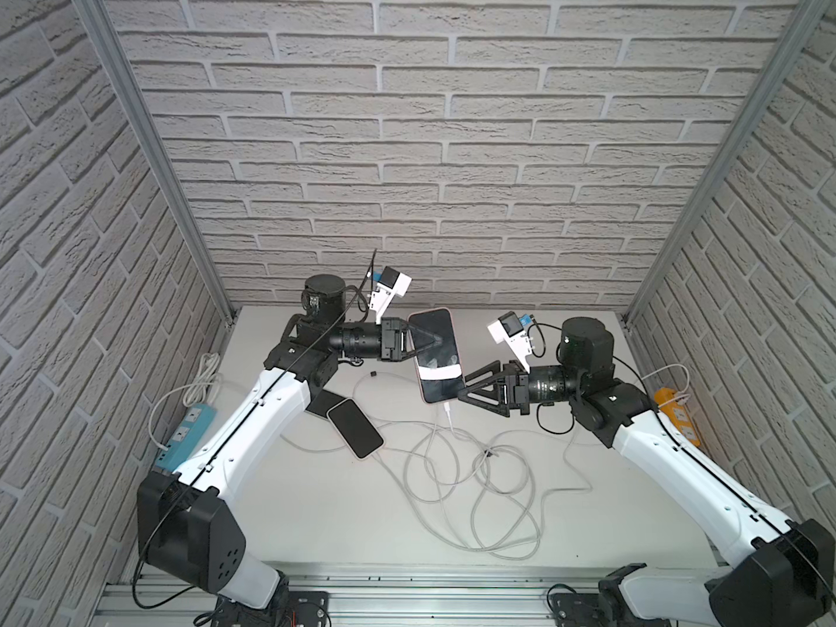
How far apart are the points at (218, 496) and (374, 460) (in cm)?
53.0
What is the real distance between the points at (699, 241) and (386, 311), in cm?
81.8
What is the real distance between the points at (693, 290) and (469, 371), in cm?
68.7
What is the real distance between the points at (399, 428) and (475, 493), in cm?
22.2
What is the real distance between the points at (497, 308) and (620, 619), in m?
0.812
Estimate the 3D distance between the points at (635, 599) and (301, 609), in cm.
54.9
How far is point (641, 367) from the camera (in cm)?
114.7
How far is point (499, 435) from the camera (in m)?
0.987
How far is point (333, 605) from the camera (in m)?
0.789
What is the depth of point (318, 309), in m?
0.576
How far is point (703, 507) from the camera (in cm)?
46.2
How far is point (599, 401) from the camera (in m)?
0.566
